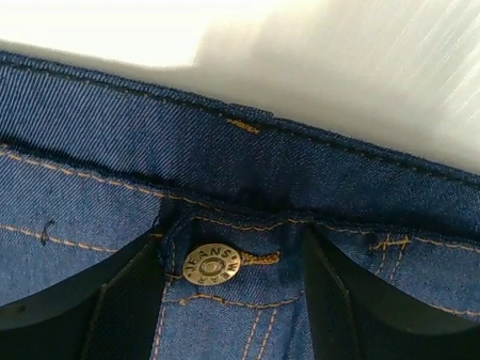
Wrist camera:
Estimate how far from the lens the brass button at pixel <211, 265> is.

About 5.3 inches

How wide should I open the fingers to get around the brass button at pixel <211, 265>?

About 0.7 inches

